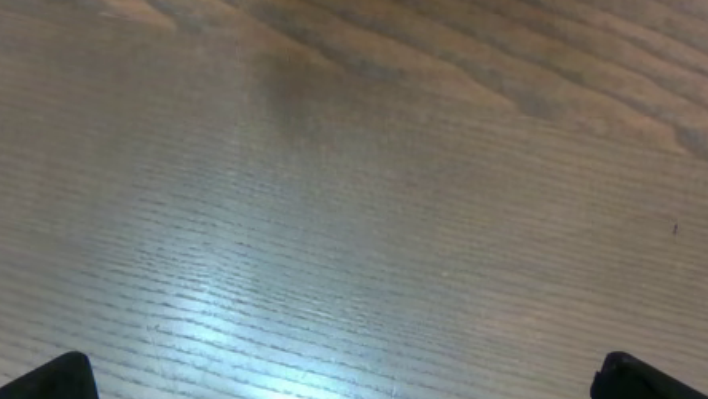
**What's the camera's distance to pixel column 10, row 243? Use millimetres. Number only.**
238

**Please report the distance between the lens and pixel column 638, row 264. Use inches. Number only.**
10.2

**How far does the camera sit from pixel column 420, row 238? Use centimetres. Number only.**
25.1

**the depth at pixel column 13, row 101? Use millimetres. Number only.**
230

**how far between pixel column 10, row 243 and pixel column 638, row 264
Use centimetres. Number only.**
30.4

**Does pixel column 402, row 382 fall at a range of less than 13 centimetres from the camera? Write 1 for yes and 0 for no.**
0

